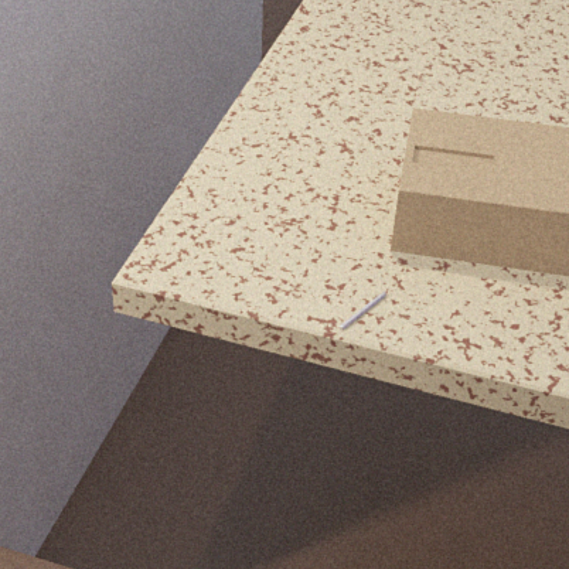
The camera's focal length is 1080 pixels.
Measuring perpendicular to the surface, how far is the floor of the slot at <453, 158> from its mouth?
~3 mm
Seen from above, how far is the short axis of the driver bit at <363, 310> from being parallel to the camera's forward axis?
~49°
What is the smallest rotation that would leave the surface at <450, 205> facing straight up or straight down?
~90°
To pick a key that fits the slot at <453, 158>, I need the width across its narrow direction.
~21 mm
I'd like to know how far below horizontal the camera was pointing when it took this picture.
~41°
